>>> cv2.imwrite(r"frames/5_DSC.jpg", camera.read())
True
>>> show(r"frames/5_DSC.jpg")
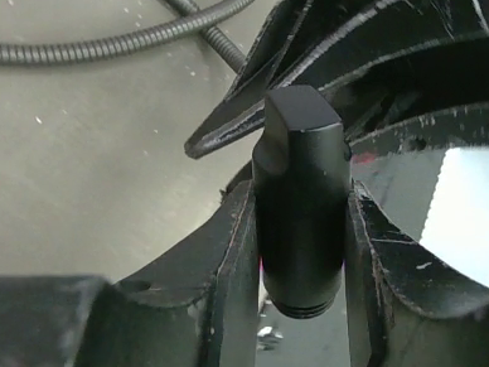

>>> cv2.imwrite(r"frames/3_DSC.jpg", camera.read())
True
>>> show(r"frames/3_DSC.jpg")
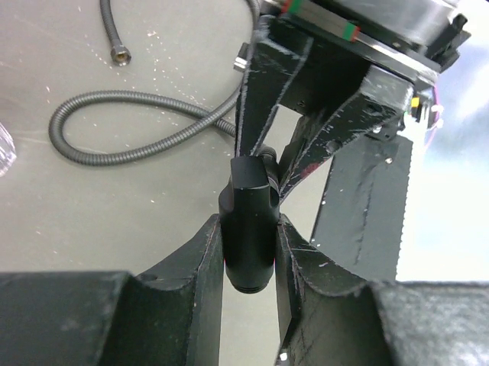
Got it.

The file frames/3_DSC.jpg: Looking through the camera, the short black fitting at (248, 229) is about 11.7 centimetres away.
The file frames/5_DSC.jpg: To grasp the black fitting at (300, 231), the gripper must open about 2.2 centimetres.
